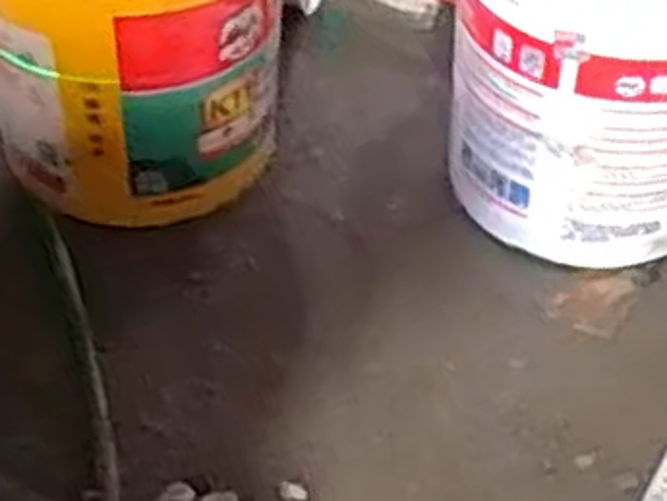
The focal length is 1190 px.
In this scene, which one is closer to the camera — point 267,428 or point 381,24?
point 267,428

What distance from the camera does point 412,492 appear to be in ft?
3.19

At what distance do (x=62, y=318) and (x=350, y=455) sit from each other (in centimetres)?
28.1

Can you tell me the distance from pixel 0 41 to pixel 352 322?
399 mm

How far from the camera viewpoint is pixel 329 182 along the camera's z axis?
1199 millimetres

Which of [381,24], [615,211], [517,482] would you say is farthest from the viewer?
[381,24]

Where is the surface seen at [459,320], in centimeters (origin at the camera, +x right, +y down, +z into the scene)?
(11.8, 6.5, 112.0)

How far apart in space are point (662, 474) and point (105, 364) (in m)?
0.48

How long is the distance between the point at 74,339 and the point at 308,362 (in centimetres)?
20.6

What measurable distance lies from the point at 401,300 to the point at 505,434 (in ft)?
0.59

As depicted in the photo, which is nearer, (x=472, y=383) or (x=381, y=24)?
(x=472, y=383)

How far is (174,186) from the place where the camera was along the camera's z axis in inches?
44.32

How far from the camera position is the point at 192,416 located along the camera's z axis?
1031mm

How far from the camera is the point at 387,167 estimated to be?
4.094 feet

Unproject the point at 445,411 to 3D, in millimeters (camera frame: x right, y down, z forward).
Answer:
(99, 141, 1047)

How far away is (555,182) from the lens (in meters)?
1.08

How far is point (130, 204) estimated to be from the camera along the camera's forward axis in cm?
112.5

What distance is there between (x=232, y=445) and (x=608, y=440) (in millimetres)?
318

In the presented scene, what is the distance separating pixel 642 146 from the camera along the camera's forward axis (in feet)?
3.40

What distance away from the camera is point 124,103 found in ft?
3.40

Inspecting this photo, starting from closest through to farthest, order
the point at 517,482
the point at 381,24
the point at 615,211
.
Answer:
the point at 517,482
the point at 615,211
the point at 381,24

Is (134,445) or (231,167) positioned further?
(231,167)

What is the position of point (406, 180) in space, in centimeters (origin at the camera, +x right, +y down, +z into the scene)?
(7.6, -7.2, 123.2)
